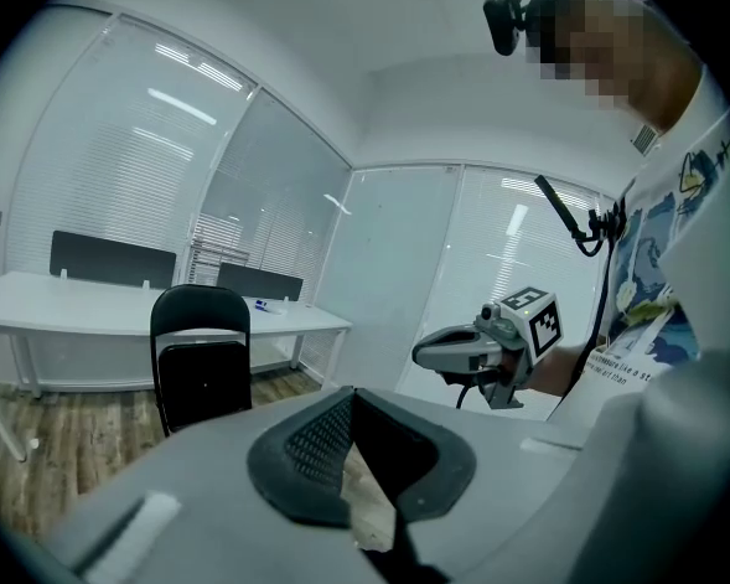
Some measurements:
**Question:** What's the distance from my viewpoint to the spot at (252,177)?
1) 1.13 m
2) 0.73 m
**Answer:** 1)

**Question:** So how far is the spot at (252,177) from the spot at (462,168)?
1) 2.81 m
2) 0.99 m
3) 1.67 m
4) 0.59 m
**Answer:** 3)

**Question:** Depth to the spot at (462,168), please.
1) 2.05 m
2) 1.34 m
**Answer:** 2)

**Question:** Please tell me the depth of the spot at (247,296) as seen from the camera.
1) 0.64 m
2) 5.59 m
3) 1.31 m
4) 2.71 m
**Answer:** 3)

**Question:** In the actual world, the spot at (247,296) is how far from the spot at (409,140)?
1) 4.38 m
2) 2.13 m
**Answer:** 2)

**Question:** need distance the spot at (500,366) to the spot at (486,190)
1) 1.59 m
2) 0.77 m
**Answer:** 1)

